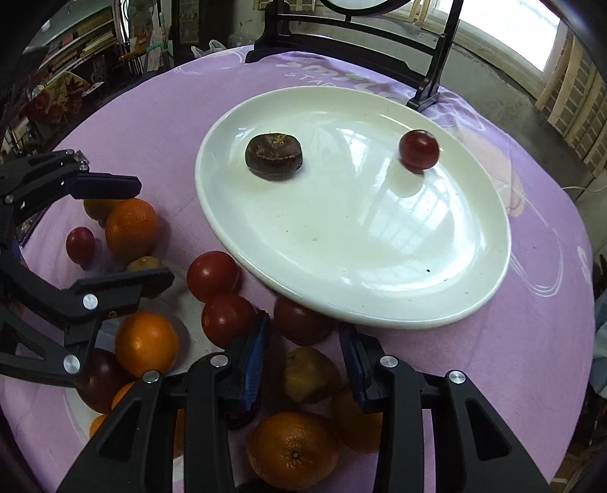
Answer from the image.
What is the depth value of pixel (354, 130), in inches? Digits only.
8.3
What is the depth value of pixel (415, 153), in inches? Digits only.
7.1
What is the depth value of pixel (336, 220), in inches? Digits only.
6.2
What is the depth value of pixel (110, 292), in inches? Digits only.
2.9
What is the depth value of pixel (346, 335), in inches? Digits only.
3.8
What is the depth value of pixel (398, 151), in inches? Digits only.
7.9
